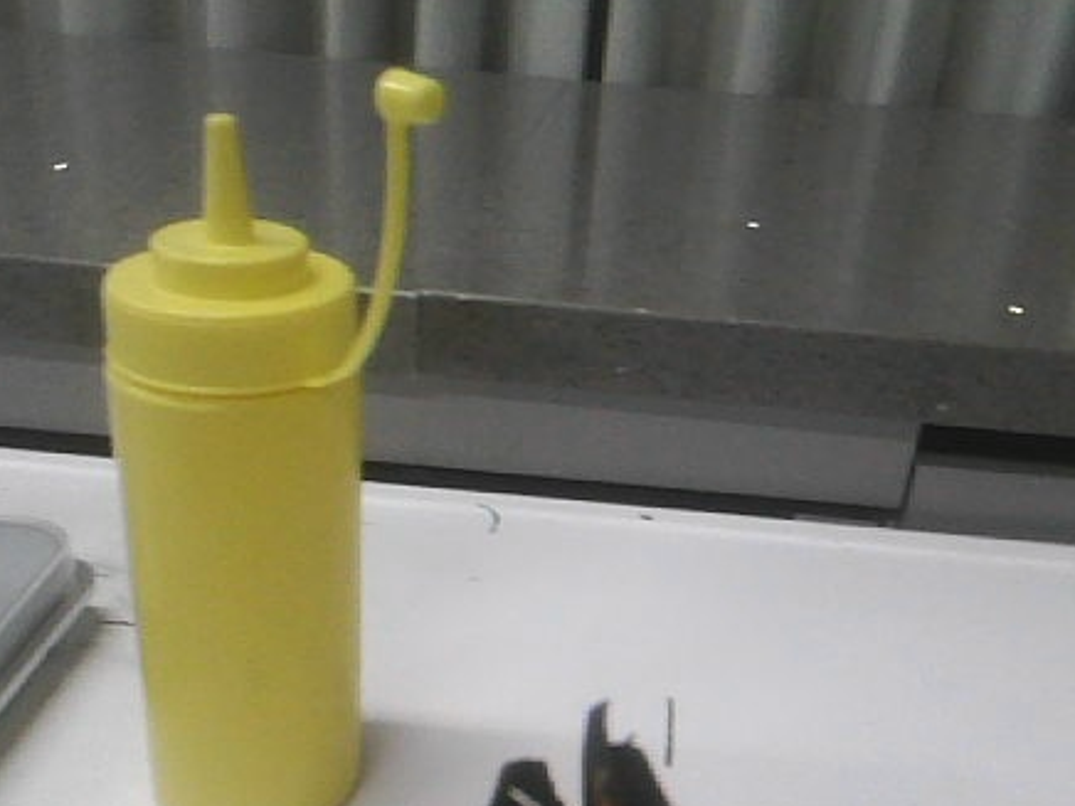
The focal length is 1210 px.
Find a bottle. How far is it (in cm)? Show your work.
Position in the image: (242, 346)
Edges: (112, 431), (359, 462)
Size in pixels = sqrt((359 - 112)^2 + (462 - 431)^2) = 249 px
True size: about 5.8 cm
Depth = focal length * true size / size in pixels = 1210 * 5.8 / 249 = 28.2 cm
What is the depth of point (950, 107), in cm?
108.3
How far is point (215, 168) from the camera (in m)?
0.269
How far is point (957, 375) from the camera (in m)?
0.504
